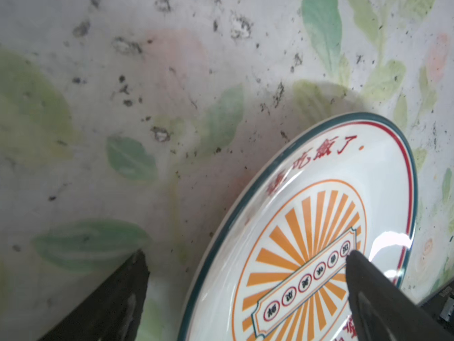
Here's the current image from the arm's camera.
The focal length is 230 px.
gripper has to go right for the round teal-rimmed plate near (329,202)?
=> yes
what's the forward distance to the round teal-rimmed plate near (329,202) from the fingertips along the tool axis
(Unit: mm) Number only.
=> 54
